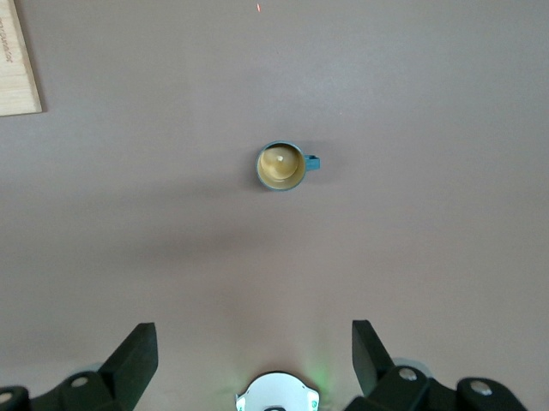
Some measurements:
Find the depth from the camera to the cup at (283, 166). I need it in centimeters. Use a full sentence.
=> The estimated depth of the cup at (283, 166) from the camera is 62.2 cm.
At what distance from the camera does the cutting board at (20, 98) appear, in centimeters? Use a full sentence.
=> Along the camera's viewing axis, the cutting board at (20, 98) is 59.7 cm out.
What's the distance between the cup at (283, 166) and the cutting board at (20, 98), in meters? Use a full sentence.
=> The cutting board at (20, 98) lies at a distance from the cup at (283, 166) of about 0.494 m.
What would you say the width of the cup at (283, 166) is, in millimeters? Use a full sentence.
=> The estimated width of the cup at (283, 166) is 92 mm.
